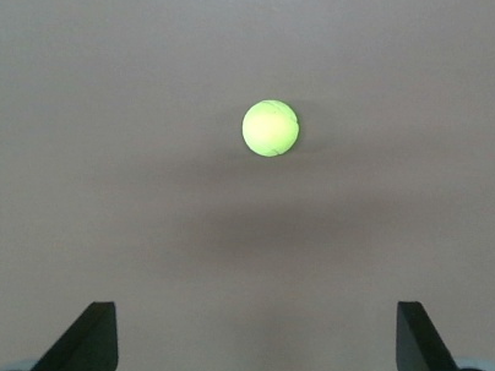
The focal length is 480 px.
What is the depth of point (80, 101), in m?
0.587
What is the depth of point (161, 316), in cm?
64.1
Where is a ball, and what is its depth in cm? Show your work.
Position in the image: (270, 129)
Endpoints: (241, 128), (299, 128)
Span in pixels = 299 - 241 = 58 px
Actual span ≈ 6.6 cm
Depth = focal length · actual span / span in pixels = 480 · 6.6 / 58 = 54.6 cm
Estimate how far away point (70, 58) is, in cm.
57.7
